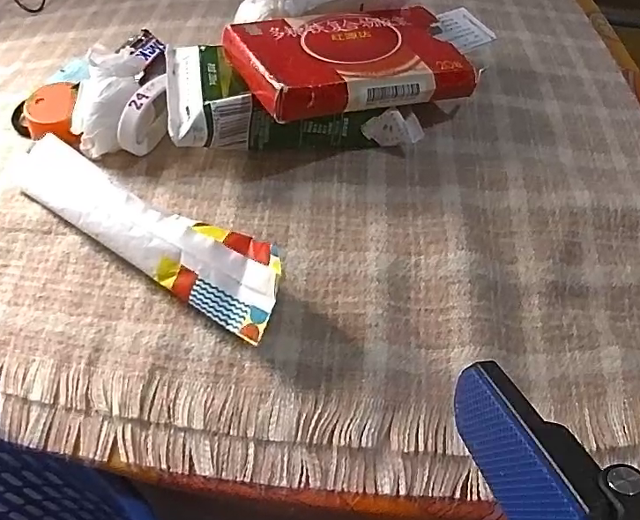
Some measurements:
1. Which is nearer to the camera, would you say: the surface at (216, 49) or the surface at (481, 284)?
The surface at (481, 284).
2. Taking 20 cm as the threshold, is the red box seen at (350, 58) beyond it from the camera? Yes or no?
Yes.
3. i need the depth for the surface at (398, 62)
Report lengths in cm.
28.7 cm.
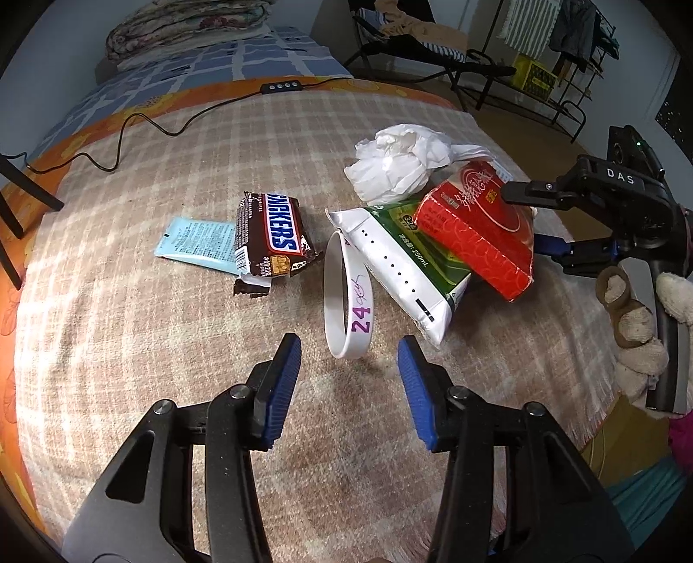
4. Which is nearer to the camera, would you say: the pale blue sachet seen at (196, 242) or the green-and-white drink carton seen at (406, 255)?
The green-and-white drink carton.
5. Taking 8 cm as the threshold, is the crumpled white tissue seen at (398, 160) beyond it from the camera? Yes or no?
Yes.
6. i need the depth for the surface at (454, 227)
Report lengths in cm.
13.1 cm.
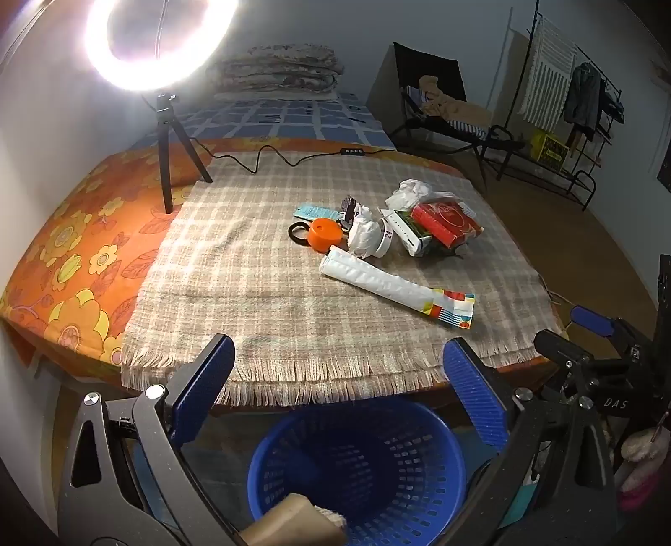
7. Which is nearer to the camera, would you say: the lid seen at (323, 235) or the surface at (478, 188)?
The lid seen at (323, 235).
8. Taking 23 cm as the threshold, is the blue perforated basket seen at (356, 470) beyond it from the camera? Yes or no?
Yes.
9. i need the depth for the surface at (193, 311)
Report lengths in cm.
26.0 cm.
